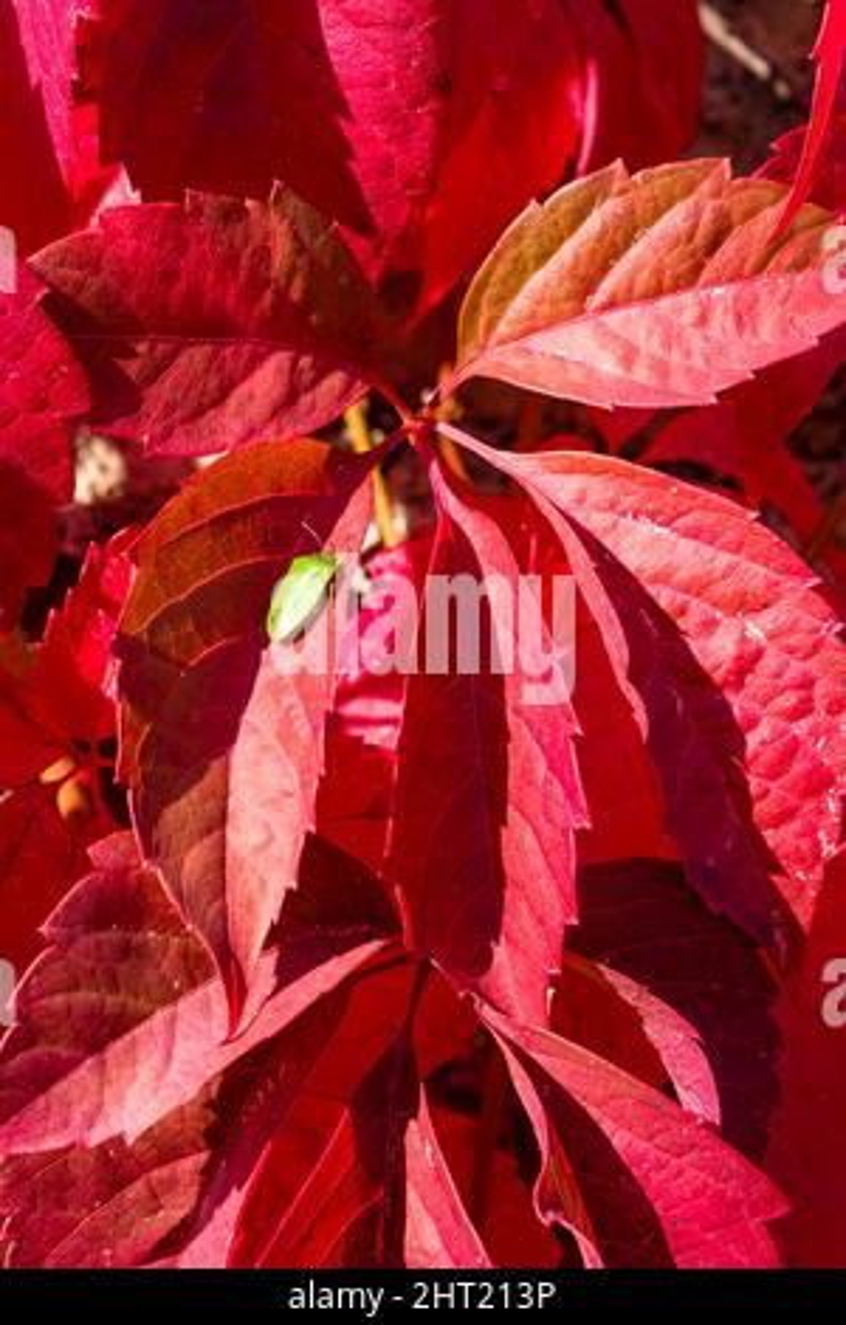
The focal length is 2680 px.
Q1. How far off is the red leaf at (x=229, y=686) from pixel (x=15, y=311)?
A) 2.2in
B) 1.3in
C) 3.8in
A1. A

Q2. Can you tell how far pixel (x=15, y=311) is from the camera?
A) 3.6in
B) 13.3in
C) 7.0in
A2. B

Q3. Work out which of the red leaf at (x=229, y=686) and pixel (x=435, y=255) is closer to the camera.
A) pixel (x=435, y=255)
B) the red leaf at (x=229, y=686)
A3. B

